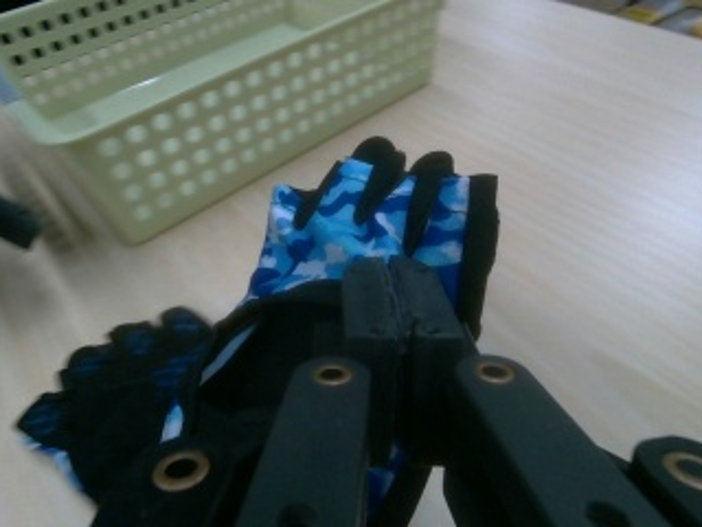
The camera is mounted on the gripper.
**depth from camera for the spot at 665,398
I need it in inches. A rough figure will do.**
8 in

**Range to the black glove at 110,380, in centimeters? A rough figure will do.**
22 cm

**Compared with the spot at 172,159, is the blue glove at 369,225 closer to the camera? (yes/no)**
yes

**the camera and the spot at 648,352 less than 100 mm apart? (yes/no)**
no

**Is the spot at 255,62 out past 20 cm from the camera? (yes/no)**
yes

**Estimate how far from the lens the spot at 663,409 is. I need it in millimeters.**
204 mm

